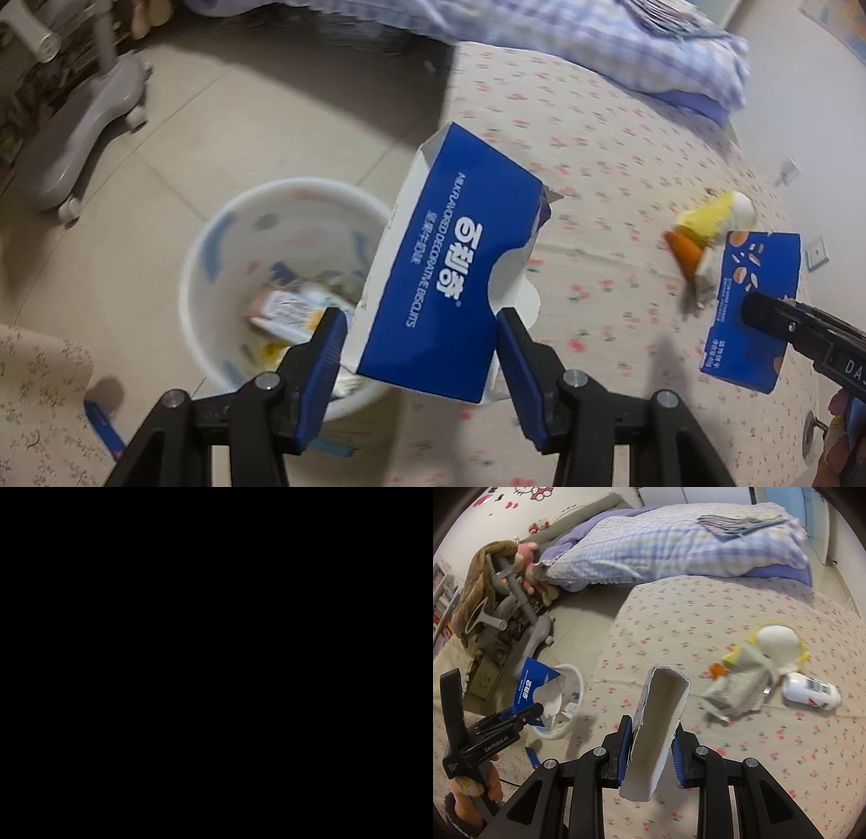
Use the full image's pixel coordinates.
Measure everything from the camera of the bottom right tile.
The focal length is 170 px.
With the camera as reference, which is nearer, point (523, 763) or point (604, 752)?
point (604, 752)

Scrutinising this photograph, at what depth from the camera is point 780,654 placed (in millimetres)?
166

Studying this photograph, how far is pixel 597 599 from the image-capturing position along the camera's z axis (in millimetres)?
1083

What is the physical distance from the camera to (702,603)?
12.13 inches

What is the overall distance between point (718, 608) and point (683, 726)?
23.4cm

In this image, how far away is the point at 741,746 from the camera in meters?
0.177

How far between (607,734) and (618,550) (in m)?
0.633

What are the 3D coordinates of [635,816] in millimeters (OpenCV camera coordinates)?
(-21, 188, 169)

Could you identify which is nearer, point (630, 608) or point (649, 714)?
point (649, 714)

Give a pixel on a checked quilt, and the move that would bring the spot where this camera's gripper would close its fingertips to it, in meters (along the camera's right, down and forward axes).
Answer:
(662, 546), offset (0.036, -0.438, 0.264)

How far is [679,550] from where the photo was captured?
1.186 ft

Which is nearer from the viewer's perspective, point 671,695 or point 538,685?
point 671,695

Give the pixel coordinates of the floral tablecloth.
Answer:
(703,617)

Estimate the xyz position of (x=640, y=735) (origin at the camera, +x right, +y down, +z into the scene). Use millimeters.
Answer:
(-6, 33, 92)

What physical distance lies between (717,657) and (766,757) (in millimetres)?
165

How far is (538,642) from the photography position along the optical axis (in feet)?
3.201

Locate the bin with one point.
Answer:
[576, 682]

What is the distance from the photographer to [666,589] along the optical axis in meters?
0.363

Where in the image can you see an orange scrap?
(717, 669)

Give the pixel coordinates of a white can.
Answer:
(811, 691)

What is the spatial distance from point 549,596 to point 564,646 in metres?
0.753

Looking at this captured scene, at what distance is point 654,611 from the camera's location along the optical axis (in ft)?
1.111
